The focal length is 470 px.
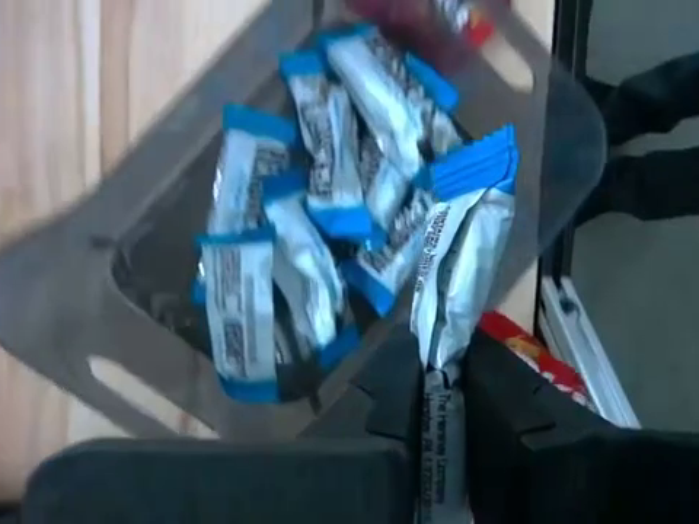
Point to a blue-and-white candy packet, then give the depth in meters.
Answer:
[455,255], 0.084 meters

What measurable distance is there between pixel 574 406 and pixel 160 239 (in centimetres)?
21.0

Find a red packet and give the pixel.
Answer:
(527,357)

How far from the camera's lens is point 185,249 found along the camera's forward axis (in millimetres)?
236

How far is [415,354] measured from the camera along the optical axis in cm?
8.4

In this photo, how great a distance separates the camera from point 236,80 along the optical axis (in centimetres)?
23.3

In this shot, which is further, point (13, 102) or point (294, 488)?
point (13, 102)

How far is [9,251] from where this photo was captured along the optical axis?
0.224 meters

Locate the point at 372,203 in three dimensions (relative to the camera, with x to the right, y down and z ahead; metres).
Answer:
(0.011, -0.027, 0.219)

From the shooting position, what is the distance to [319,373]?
23.3 cm

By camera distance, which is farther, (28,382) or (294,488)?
(28,382)

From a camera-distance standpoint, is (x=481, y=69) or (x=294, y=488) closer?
(x=294, y=488)

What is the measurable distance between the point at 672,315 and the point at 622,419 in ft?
4.258

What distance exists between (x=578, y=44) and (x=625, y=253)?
1127mm

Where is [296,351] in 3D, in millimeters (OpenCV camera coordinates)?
(-24, 42, 225)

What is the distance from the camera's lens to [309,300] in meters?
0.218

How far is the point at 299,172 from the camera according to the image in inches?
8.76

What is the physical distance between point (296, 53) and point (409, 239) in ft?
0.347

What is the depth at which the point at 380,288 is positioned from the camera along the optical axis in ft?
0.770
